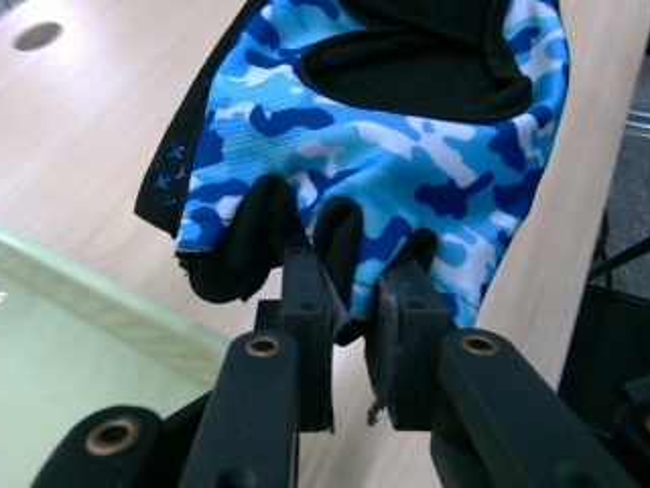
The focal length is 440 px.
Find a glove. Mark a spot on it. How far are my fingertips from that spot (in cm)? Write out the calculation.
Where the fingertips would meet: at (346, 273), depth ≈ 11.4 cm
Glove: at (358, 141), depth ≈ 8.7 cm
Forward = object depth − fingertip depth = 8.7 − 11.4 = -2.7 cm
Right of the fingertips ≈ 0.0 cm
Down from the fingertips ≈ -2.8 cm
Total distance = √(forward² + right² + down²) = √((-2.7)² + 0.0² + (-2.8)²) = 3.9 cm
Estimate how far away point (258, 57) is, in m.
0.099
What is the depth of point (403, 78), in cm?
10.1
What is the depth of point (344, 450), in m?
0.194
